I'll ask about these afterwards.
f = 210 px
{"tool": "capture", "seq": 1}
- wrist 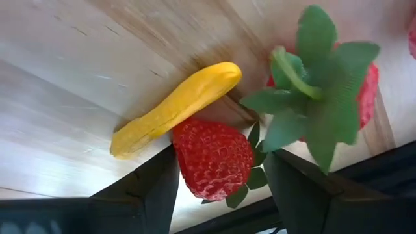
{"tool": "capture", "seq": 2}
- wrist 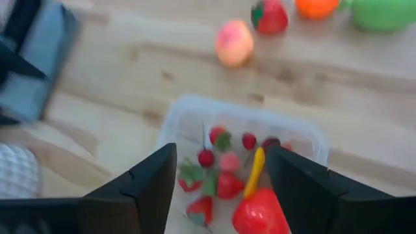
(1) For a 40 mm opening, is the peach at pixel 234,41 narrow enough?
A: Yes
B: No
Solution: B
